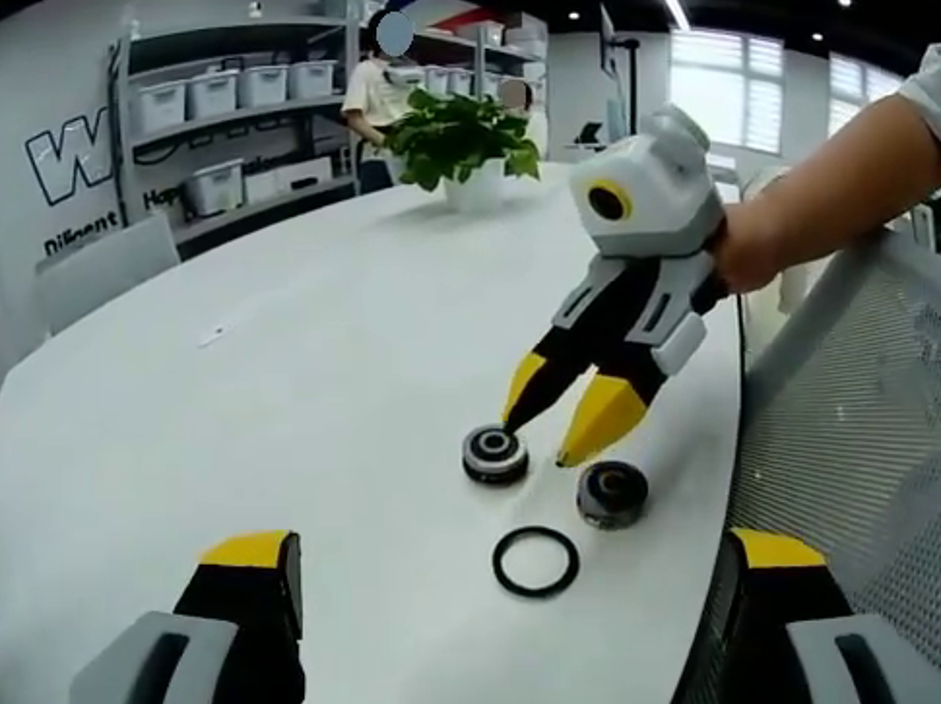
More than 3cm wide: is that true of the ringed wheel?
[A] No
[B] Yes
B
